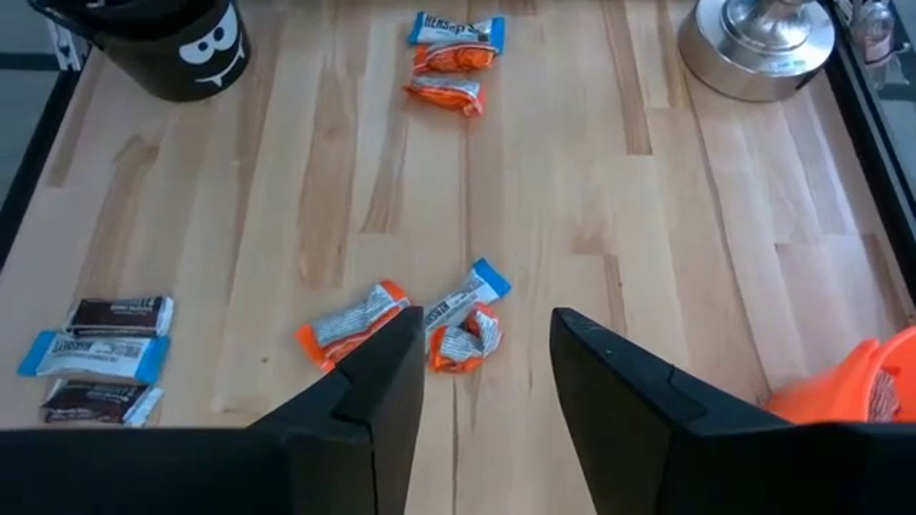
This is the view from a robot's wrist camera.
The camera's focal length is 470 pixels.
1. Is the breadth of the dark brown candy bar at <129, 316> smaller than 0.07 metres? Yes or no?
yes
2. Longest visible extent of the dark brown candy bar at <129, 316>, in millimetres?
approximately 76 millimetres
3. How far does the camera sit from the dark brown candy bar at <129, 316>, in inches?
approximately 13.5 inches
